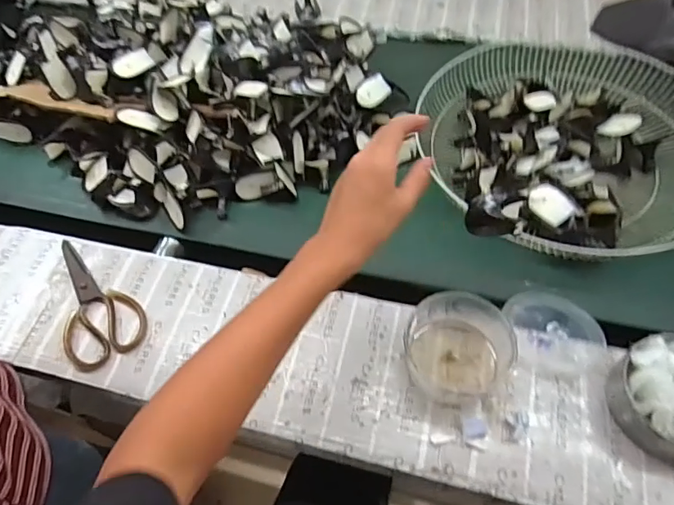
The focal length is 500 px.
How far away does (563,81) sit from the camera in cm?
86.4

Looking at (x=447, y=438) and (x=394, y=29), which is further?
(x=394, y=29)

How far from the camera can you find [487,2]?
3.481 feet

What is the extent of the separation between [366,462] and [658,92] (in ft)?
2.446

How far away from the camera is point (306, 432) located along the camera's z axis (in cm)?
56.8

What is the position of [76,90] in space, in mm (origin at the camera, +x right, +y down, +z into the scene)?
(-427, -266, 797)

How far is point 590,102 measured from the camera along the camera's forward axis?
32.73 inches

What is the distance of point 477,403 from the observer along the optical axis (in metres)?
0.580

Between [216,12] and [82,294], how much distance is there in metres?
0.607

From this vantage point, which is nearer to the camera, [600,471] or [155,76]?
[600,471]

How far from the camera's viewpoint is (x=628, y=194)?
801 millimetres

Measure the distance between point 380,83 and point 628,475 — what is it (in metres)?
0.650

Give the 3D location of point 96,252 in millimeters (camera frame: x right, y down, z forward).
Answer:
(-349, 1, 709)

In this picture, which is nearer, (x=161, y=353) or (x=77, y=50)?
(x=161, y=353)

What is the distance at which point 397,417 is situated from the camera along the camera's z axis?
573mm

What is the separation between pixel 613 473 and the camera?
542mm

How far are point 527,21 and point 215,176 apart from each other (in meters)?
0.706

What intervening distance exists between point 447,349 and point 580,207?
0.268m

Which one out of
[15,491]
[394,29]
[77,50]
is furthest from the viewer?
[394,29]

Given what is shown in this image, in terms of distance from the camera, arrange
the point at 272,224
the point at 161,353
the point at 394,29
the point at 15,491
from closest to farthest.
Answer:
the point at 15,491
the point at 161,353
the point at 272,224
the point at 394,29

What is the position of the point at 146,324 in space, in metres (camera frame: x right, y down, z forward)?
(-0.251, 0.094, 0.645)

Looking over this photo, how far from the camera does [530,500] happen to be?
530mm

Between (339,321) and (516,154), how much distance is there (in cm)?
36.3
